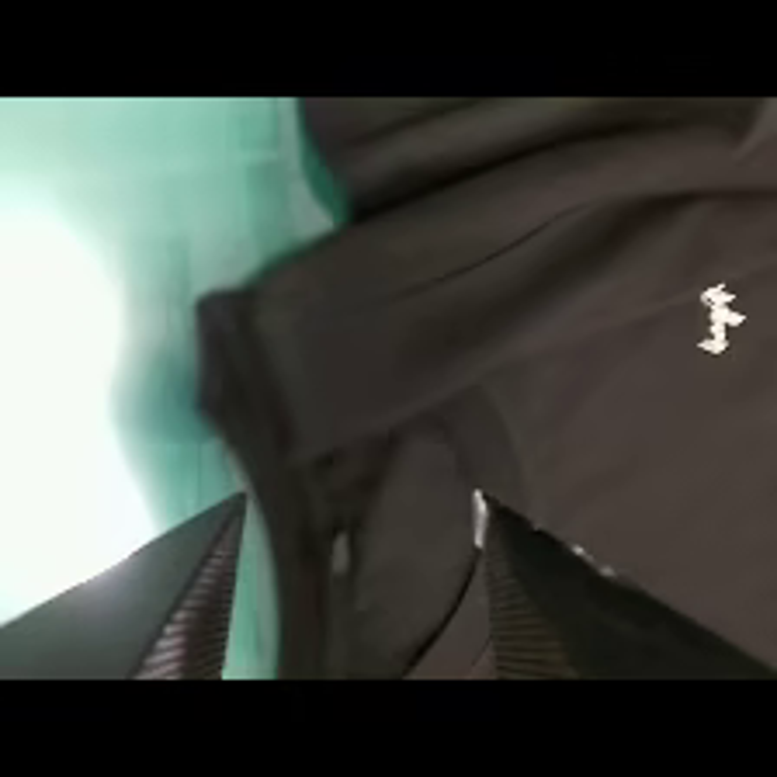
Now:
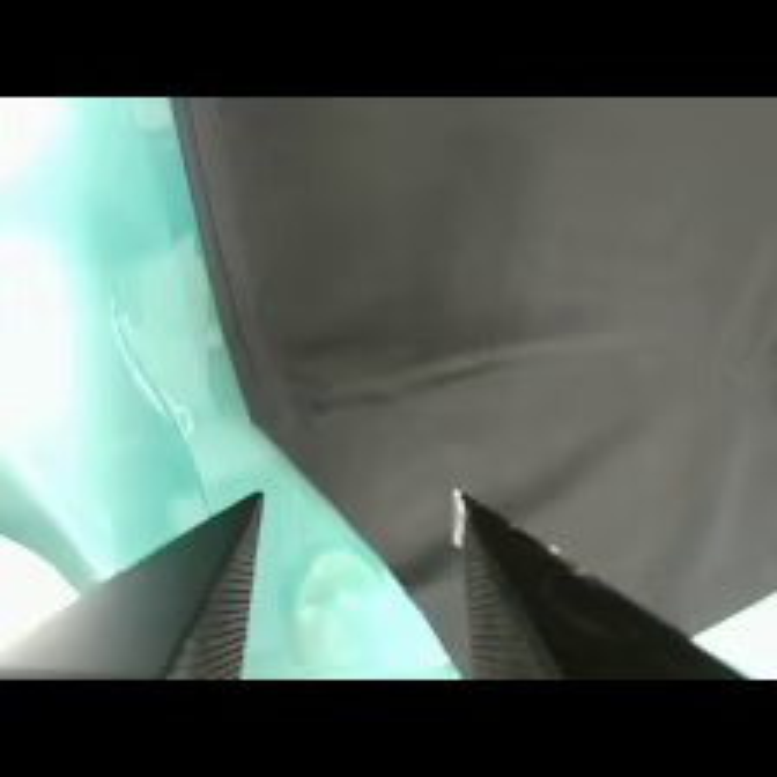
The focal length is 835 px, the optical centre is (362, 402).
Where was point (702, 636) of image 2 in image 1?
out of view
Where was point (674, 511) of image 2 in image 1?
out of view
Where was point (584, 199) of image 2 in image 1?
out of view
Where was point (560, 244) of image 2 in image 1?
out of view
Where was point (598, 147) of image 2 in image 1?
out of view
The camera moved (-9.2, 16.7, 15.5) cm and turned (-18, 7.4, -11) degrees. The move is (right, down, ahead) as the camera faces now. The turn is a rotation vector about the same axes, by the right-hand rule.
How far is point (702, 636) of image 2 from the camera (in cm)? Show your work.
Same point in image 1: out of view, so can't triangulate
Estimated depth ≈ 39.6 cm
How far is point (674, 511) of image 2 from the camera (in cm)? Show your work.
Same point in image 1: out of view, so can't triangulate
Estimated depth ≈ 35.5 cm
